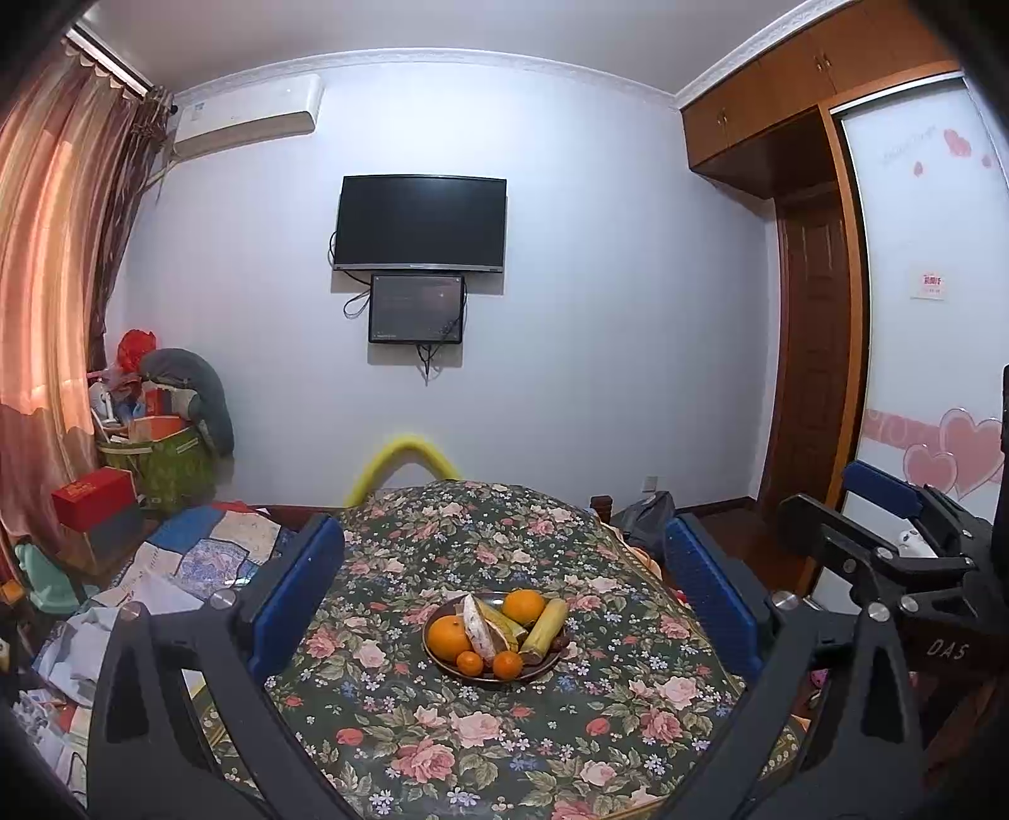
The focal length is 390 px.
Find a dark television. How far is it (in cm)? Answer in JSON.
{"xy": [421, 222], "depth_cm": 147.7}
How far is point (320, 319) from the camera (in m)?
1.53
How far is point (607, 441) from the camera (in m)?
1.89
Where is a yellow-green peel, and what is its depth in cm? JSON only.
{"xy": [481, 628], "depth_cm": 41.5}
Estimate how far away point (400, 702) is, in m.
0.33
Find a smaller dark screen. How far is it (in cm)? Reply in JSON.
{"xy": [417, 310], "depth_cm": 153.6}
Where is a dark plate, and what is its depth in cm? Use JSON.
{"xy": [543, 666], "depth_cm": 40.9}
